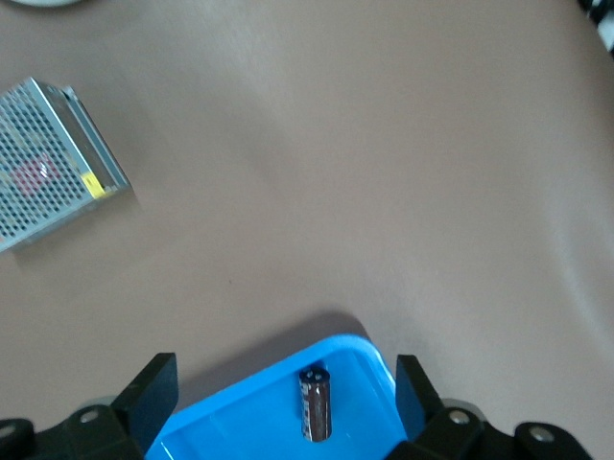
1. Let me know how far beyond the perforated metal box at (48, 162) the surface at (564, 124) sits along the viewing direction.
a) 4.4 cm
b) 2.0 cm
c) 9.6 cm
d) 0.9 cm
a
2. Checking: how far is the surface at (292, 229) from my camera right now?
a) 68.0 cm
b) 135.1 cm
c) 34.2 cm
c
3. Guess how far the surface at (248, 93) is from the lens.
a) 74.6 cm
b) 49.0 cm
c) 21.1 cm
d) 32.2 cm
d
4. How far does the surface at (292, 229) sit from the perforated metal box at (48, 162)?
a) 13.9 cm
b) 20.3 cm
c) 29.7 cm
b
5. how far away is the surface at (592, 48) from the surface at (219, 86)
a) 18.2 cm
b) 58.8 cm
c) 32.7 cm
c
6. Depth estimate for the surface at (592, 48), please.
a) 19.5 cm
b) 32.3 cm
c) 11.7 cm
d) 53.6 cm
b
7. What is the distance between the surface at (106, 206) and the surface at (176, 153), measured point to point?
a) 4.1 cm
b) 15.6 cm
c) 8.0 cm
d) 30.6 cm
c
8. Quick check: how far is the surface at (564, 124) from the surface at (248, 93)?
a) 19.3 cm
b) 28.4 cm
b
